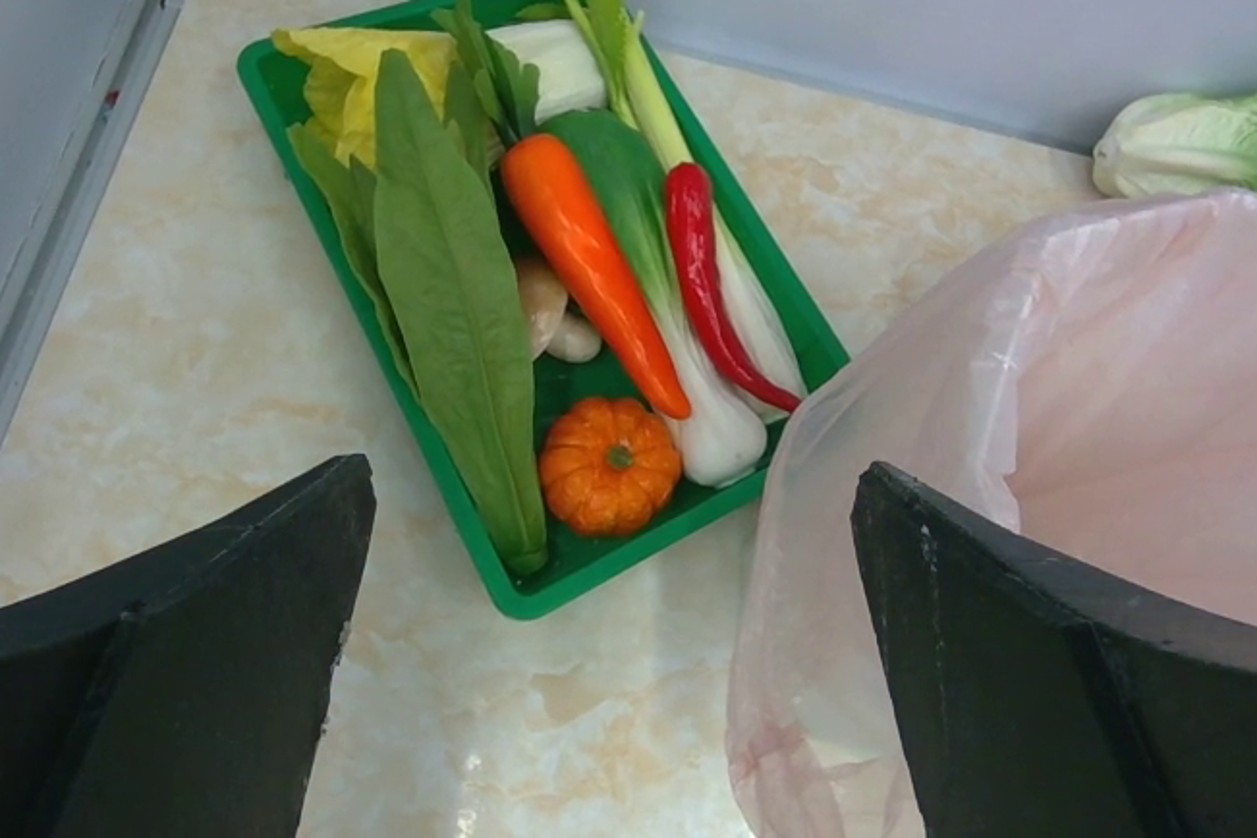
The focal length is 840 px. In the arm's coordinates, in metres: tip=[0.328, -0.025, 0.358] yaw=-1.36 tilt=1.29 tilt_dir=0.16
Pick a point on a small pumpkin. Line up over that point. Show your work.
Small pumpkin: pixel (611, 460)
Spot straight below the gripper: (484, 654)
Gap right in the picture ≈ 0.057 m
Gap up in the picture ≈ 0.096 m
Picture right, in the arm's axes = (cos(yaw), sin(yaw)) = (cos(-1.36), sin(-1.36)) = (0.209, -0.978)
Picture up, in the arm's axes = (-sin(yaw), cos(yaw)) = (0.978, 0.209)
Move = gap right * picture right + gap up * picture up = 0.057 * (0.209, -0.978) + 0.096 * (0.978, 0.209) = (0.106, -0.036) m
New position = tip + move = (0.328, -0.025) + (0.106, -0.036) = (0.434, -0.061) m
Length of the move = sqrt(0.106^2 + (-0.036)^2) = 0.112 m
Lined up before moving (within 0.02 m)? 0.112 >= 0.02, so no
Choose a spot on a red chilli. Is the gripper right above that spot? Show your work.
Red chilli: pixel (690, 219)
Spot straight below the gripper: (484, 654)
Gap right in the picture ≈ 0.095 m
Gap up in the picture ≈ 0.228 m
Picture right, in the arm's axes = (cos(yaw), sin(yaw)) = (cos(-1.36), sin(-1.36)) = (0.209, -0.978)
Picture up, in the arm's axes = (-sin(yaw), cos(yaw)) = (0.978, 0.209)
Move = gap right * picture right + gap up * picture up = 0.095 * (0.209, -0.978) + 0.228 * (0.978, 0.209) = (0.243, -0.045) m
New position = tip + move = (0.328, -0.025) + (0.243, -0.045) = (0.571, -0.070) m
Length of the move = sqrt(0.243^2 + (-0.045)^2) = 0.247 m
Lined up (within 0.02 m)? 0.247 >= 0.02, so no
